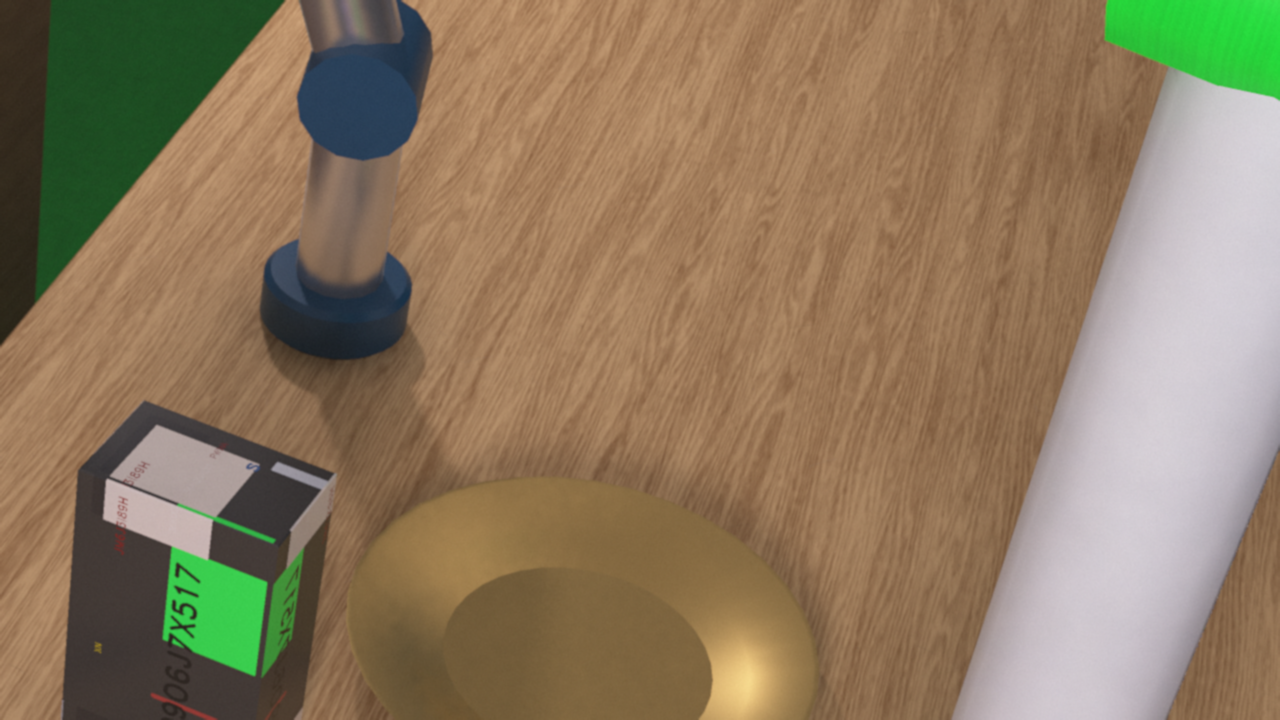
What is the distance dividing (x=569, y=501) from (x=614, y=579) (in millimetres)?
54

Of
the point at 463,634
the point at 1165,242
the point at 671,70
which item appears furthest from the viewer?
the point at 671,70

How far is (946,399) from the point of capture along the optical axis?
5.255 ft

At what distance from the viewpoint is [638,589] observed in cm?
139.4

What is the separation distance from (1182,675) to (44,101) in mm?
1754

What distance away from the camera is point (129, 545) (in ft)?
3.777

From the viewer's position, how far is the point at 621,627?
1366mm

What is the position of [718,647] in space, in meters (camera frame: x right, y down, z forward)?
(0.043, 0.156, 1.365)

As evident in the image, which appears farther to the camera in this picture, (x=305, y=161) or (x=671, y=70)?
(x=671, y=70)

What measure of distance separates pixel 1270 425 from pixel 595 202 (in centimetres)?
92.0

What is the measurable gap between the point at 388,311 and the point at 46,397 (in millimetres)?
208

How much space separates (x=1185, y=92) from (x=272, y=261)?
851 millimetres

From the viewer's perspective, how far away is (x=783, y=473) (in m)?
1.509

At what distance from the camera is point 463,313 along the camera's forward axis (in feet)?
5.184

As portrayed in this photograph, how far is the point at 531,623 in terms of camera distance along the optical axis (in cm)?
135.5

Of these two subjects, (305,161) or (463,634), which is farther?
(305,161)

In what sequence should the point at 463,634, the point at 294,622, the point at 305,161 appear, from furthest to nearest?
the point at 305,161 → the point at 463,634 → the point at 294,622

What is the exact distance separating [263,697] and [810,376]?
0.523 m

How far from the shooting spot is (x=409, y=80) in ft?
4.630

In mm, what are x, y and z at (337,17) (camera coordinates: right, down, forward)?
(-168, -190, 1397)

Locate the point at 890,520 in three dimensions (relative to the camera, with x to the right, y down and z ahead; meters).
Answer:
(0.149, 0.095, 1.491)

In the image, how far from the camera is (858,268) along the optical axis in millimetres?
1706

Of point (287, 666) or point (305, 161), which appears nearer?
point (287, 666)
